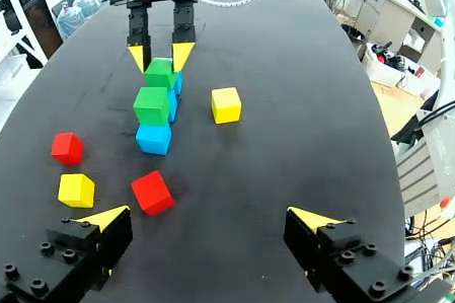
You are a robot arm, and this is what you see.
Can you estimate how wide the yellow cube at (225, 101) actually is? (Unit: inches) Just the number.
1.4
depth of the yellow cube at (225, 101)
(Unit: inches) Just the number.
9.7
At what distance from the camera does the red cube at (153, 196) appear? (Unit: inches) Just the number.
7.3
